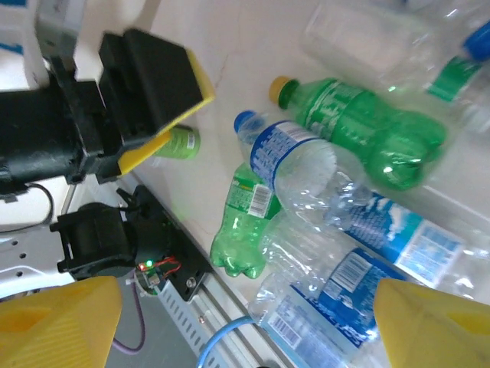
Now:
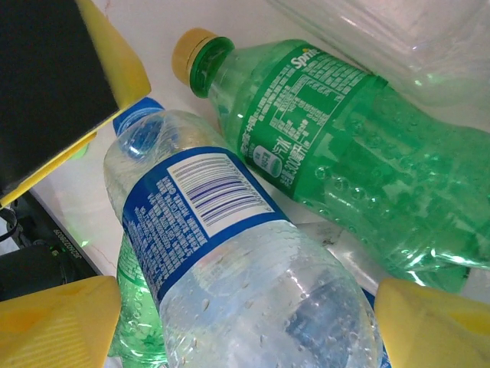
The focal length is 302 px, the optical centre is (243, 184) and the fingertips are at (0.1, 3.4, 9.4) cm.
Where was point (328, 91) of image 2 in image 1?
[346, 95]
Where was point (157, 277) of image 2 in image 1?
[275, 160]
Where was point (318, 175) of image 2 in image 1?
[342, 130]
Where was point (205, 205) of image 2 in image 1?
[294, 134]
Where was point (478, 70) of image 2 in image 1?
[411, 84]
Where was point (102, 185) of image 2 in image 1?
[208, 177]
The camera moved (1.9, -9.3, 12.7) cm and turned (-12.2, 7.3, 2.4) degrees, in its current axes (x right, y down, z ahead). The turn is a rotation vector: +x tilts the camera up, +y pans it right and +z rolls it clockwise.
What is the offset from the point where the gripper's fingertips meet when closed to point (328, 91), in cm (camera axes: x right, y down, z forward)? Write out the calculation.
Same point in image 1: (346, 95)
Lens distortion: small
With the camera's turn undone = (346, 95) rotated by (12.2, -7.3, -2.4) degrees = (306, 20)
Parallax in y = 20 - 91 = -71 px
Pixels from centre = 20 - 184 = -164 px
Depth = (focal length · move down - pixels from centre · move ahead) / parallax = (302 · (-9.3) - (-164) · 12.7) / (-71) = (-2808.6 - (-2082.8)) / (-71) = -725.8 / (-71) = 10.2 cm
Right of the camera = (x - centre x) · depth / focal length = (328 - 243) · 10.2 / 302 = 2.9 cm
Down from the camera = (y - centre y) · depth / focal length = (91 - 184) · 10.2 / 302 = -3.1 cm
Offset = (right, down, depth) - fingertips = (2.9, -3.1, 10.2) - (0.1, 3.4, 9.4) = (2.8, -6.5, 0.8) cm
Would closing now pinch that exact spot? no
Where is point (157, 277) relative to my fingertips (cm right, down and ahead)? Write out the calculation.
Same point in image 1: (275, 160)
Lens distortion: small
With the camera's turn undone = (275, 160) rotated by (12.2, -7.3, -2.4) degrees = (234, 93)
Parallax in y = 93 - 277 = -184 px
Pixels from centre = 93 - 184 = -91 px
Depth = (focal length · move down - pixels from centre · move ahead) / parallax = (302 · (-9.3) - (-91) · 12.7) / (-184) = (-2808.6 - (-1155.7)) / (-184) = -1652.9 / (-184) = 9.0 cm
Right of the camera = (x - centre x) · depth / focal length = (157 - 243) · 9.0 / 302 = -2.6 cm
Down from the camera = (y - centre y) · depth / focal length = (277 - 184) · 9.0 / 302 = 2.8 cm
Offset = (right, down, depth) - fingertips = (-2.6, 2.8, 9.0) - (0.1, 3.4, 9.4) = (-2.7, -0.6, -0.4) cm
Would closing now pinch that exact spot? maybe
